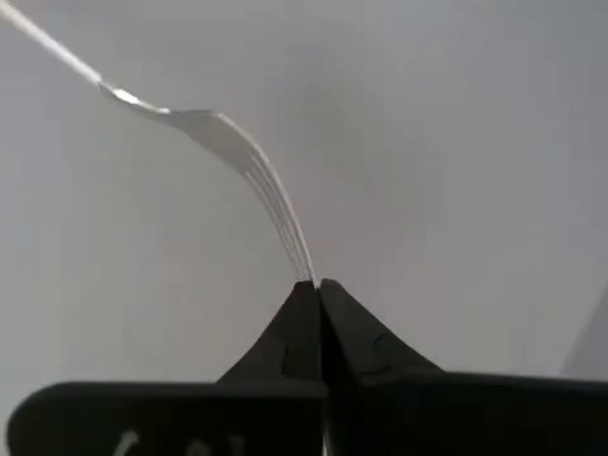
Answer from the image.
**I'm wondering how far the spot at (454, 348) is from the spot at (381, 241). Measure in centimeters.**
approx. 5.4 centimeters

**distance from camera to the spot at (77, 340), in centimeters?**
approx. 17.7 centimeters

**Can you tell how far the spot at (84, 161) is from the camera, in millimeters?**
approx. 162 millimeters

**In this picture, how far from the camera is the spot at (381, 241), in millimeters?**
approx. 165 millimeters

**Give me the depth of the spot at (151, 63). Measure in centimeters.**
approx. 15.4 centimeters

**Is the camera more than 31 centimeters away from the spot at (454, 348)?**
no

